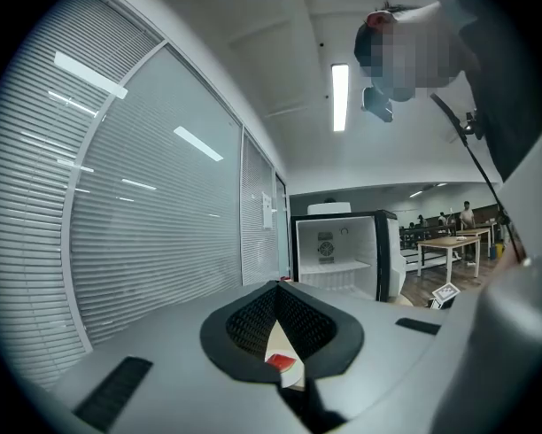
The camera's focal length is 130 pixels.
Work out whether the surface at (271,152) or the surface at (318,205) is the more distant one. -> The surface at (271,152).
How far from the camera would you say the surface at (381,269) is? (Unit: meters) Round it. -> 0.5m.
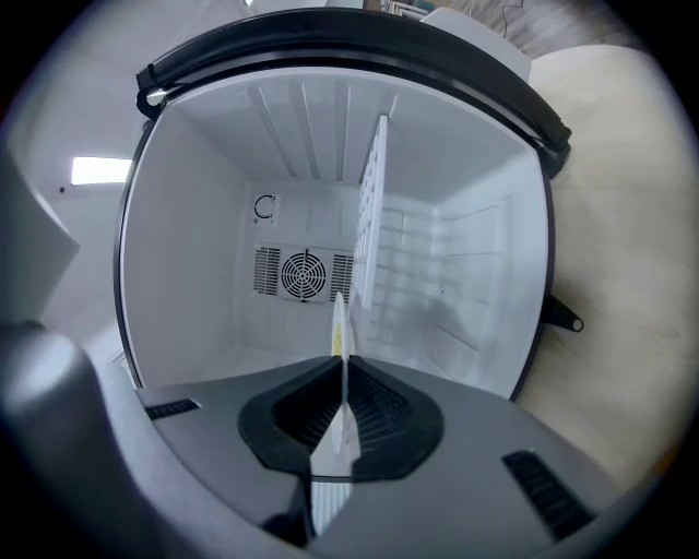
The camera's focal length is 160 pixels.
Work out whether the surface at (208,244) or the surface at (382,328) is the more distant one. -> The surface at (382,328).
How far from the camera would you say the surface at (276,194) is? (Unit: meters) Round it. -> 0.3m.
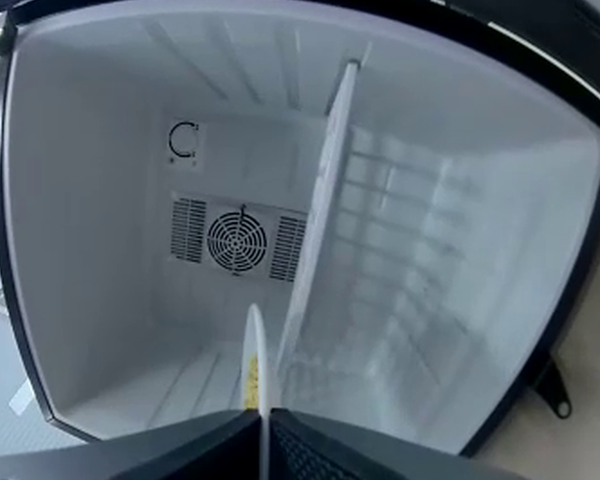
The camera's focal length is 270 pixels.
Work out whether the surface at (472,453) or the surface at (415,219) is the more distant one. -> The surface at (415,219).
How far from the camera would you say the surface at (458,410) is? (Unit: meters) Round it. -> 0.2m.
